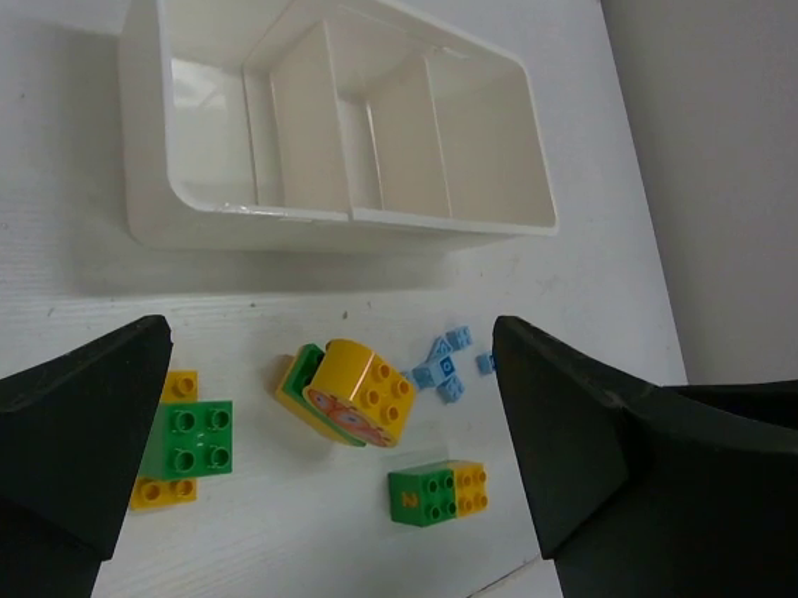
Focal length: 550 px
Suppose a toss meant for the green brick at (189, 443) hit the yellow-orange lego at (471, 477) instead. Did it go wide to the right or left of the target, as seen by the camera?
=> right
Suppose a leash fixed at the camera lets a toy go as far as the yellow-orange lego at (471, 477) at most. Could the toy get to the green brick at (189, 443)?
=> yes
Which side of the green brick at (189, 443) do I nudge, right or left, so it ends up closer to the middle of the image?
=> left
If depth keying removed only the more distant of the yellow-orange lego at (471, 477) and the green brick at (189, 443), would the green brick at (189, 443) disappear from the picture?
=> no
